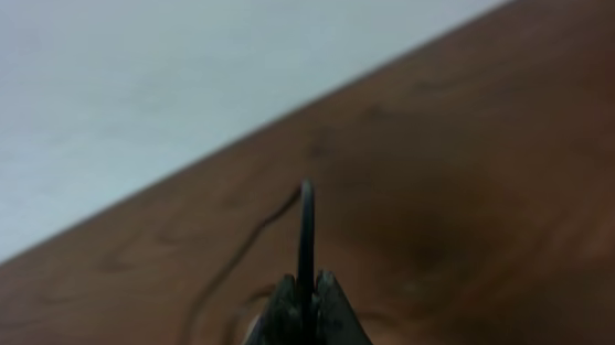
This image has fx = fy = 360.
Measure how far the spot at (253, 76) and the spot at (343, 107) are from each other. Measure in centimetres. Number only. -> 13.6
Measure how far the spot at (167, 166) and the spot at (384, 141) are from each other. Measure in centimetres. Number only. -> 32.6
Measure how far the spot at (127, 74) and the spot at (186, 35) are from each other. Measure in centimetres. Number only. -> 8.5
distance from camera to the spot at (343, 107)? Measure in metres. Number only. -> 0.524
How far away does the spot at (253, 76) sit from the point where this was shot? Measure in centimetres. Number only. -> 48.7
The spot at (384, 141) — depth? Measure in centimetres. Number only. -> 46.7
